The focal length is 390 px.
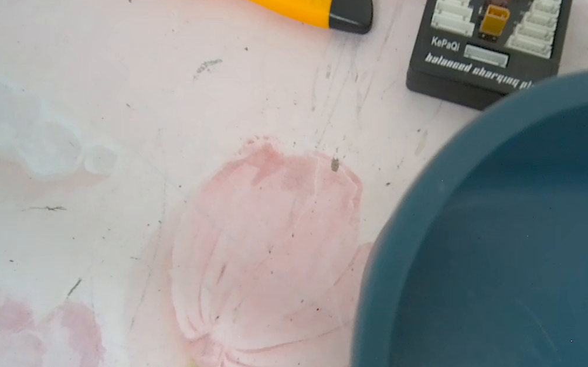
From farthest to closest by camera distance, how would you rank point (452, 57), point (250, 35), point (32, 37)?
point (32, 37) → point (250, 35) → point (452, 57)

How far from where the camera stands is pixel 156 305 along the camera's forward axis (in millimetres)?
192

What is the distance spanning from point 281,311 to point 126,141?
11.2 cm

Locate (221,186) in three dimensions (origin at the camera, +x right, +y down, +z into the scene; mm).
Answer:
(-33, 3, 203)

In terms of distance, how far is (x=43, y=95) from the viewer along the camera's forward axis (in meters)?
0.237

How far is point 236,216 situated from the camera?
19.7 centimetres

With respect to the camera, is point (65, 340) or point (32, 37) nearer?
point (65, 340)

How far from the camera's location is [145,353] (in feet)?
0.611

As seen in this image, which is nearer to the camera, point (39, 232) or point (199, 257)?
point (199, 257)

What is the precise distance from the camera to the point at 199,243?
196 millimetres

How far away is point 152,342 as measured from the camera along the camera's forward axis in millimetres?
187

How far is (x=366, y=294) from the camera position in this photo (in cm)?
6.6

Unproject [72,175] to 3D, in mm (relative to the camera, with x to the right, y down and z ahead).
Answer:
(-105, -1, 220)

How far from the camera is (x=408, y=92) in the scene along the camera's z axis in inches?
7.80

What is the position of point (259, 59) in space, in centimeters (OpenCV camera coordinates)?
(-1.5, -5.8, 21.9)

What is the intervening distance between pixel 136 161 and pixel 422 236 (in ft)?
0.586

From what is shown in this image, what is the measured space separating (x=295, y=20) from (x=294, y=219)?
3.96 inches

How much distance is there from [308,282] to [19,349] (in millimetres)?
135

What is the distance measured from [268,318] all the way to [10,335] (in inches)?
4.68

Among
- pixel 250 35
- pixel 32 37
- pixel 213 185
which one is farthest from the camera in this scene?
pixel 32 37

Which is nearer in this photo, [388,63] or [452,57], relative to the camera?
[452,57]

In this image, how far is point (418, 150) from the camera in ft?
0.618

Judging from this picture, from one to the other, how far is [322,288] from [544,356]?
0.314 feet
